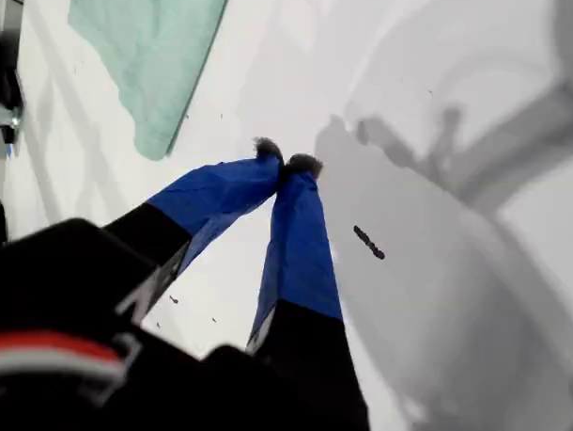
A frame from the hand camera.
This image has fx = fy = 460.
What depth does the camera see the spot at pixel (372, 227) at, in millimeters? 179 millimeters
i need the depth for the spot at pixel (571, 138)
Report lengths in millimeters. 124 millimeters
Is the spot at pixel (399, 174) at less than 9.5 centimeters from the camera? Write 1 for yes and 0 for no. 0
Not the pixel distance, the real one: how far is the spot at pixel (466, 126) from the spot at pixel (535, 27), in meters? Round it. 0.03 meters
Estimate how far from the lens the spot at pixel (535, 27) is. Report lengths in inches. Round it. 5 inches
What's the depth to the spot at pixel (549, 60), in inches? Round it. 5 inches
